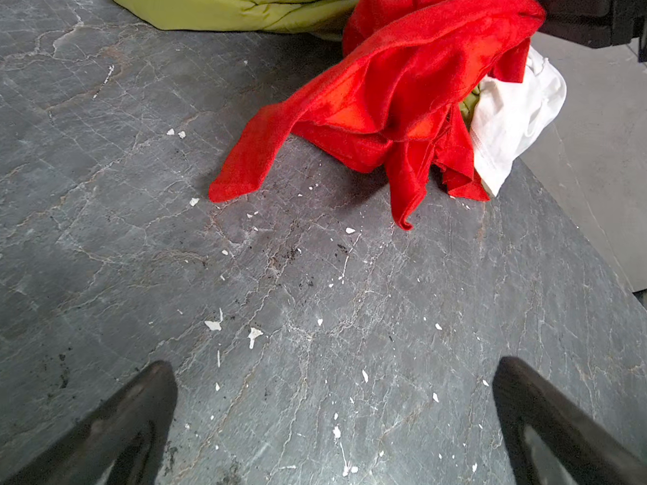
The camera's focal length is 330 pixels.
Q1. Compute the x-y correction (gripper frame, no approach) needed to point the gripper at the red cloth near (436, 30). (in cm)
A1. Right by 5.6cm; up by 8.5cm.

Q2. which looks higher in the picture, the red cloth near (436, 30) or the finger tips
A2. The red cloth near (436, 30).

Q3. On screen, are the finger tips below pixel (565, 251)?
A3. Yes.

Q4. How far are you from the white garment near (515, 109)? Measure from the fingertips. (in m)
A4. 0.356m.

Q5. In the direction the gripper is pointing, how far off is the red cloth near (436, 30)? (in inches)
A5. 5.2in.

